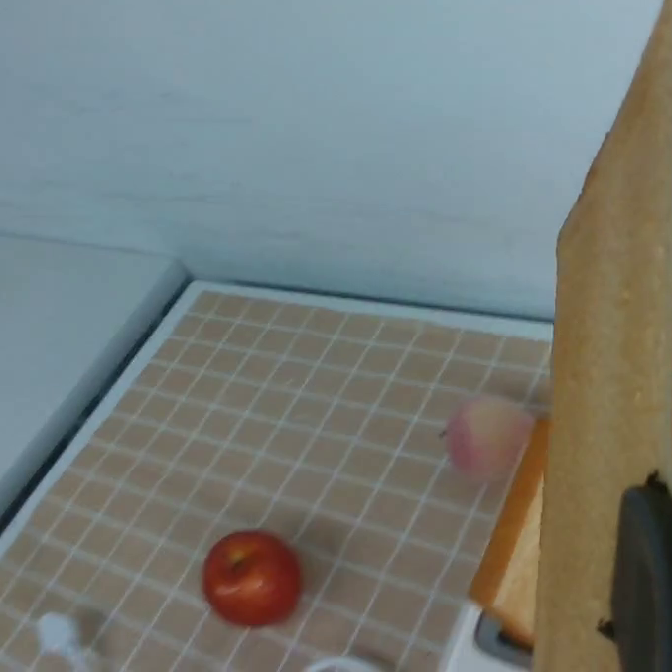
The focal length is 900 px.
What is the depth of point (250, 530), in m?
0.750
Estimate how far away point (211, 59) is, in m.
0.769
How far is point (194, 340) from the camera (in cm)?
104.8
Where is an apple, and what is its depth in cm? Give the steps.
Position in the image: (252, 584)
Edges: (202, 578), (300, 578)
Span in the image = 300 - 202 = 98 px
Real span ≈ 7.7 cm
Distance from the camera = focal length · real span / span in the image = 900 · 7.7 / 98 = 70.7 cm
